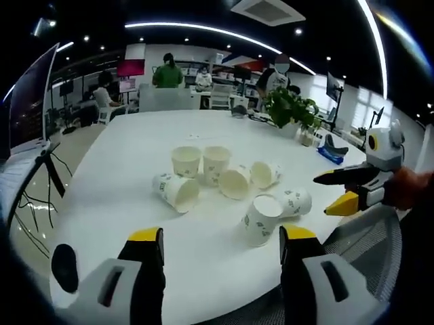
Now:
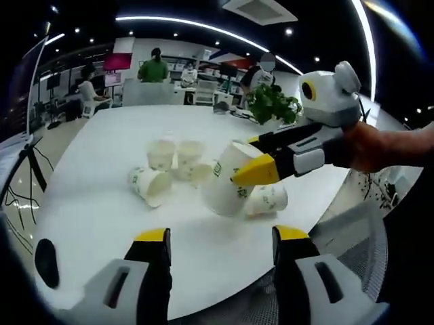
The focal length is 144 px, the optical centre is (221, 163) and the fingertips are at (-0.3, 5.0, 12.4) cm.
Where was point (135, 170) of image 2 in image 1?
[162, 177]
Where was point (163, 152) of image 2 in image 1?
[189, 158]
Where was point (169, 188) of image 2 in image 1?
[196, 194]
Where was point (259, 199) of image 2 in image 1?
[284, 203]
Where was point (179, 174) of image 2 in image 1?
[205, 180]
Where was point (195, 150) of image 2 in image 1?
[221, 156]
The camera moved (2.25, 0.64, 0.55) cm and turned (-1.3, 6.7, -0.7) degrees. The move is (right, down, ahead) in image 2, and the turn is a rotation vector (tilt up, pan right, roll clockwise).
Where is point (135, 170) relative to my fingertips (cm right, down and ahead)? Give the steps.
Same point in image 1: (162, 177)
Lens distortion: too large to triangulate
Estimated depth ≈ 26.8 cm
Right of the camera ≈ -18.2 cm
Down from the camera ≈ 1.7 cm
From the fingertips = (right, down, depth) - fingertips = (-18.2, 1.7, 26.8) - (-0.3, 5.0, 12.4) = (-17.9, -3.3, 14.4) cm
Between the fingers? no
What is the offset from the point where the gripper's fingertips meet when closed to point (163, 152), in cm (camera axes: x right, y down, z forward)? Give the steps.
Same point in image 1: (189, 158)
Lens distortion: small
With the camera's turn undone = (189, 158) rotated by (1.3, -6.7, 0.7) degrees = (171, 154)
Disparity in x = 171 - 163 = 8 px, too small to triangulate
Estimated depth ≈ 30.7 cm
Right of the camera ≈ -13.2 cm
Down from the camera ≈ -2.5 cm
From the fingertips = (right, down, depth) - fingertips = (-13.2, -2.5, 30.7) - (-0.3, 5.0, 12.4) = (-12.9, -7.5, 18.3) cm
Between the fingers? no
